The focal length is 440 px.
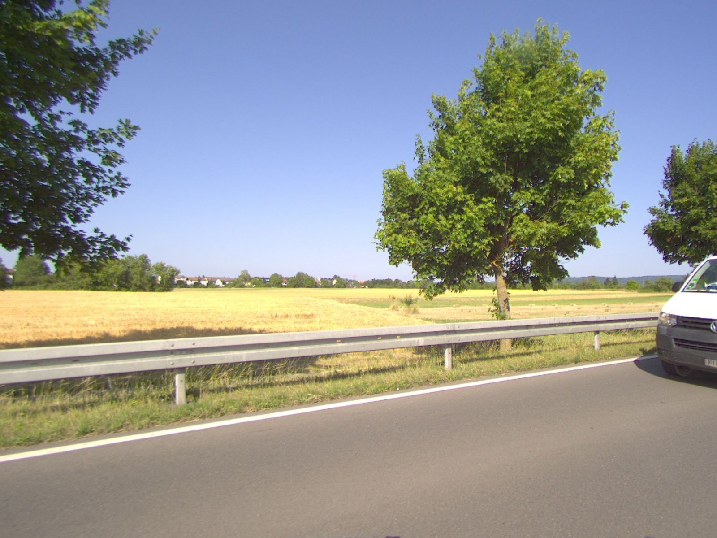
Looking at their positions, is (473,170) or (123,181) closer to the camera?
(123,181)

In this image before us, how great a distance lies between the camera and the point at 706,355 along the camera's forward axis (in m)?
7.44

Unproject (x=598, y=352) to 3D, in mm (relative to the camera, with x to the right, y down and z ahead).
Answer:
(4503, 1510, 8312)

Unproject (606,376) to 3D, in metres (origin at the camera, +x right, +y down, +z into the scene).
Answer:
(3.67, 1.53, 6.54)

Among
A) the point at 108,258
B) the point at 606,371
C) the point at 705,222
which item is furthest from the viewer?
the point at 705,222

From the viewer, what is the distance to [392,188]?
1137 centimetres

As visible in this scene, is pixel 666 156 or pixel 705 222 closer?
pixel 705 222

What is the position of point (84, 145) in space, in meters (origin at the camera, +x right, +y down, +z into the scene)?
(-4.41, -1.90, 7.07)

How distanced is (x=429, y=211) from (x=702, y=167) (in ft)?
48.9

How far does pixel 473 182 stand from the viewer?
34.2 feet

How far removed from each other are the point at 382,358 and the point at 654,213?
15.5 m

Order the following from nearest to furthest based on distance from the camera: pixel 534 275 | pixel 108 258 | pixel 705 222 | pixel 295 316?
pixel 108 258 → pixel 534 275 → pixel 705 222 → pixel 295 316

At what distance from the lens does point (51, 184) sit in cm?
703

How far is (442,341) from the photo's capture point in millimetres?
6900

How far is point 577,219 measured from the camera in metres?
9.27

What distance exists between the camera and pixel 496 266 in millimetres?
12192

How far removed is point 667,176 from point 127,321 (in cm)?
2571

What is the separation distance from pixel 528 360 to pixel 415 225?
4.79 metres

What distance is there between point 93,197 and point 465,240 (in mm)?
7819

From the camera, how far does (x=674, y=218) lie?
66.6 ft

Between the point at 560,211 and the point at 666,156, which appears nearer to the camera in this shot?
the point at 560,211

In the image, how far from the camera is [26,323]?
55.2ft

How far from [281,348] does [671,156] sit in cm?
2185
